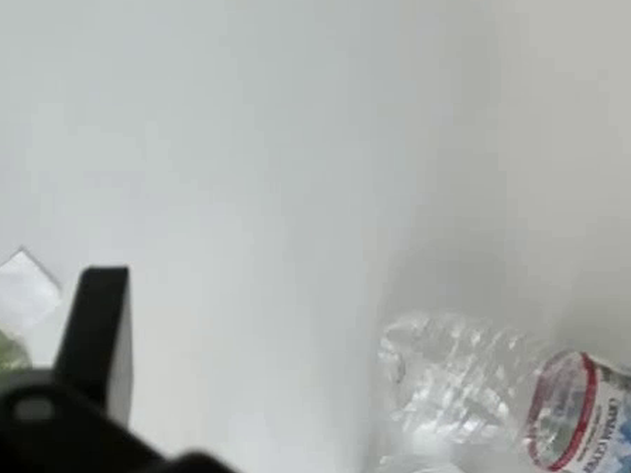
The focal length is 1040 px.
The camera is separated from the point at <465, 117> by 23 in.
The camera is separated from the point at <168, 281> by 23 in.
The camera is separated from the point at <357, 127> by 23 in.
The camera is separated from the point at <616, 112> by 24 in.
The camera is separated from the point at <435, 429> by 23 in.
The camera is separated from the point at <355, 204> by 23 in.
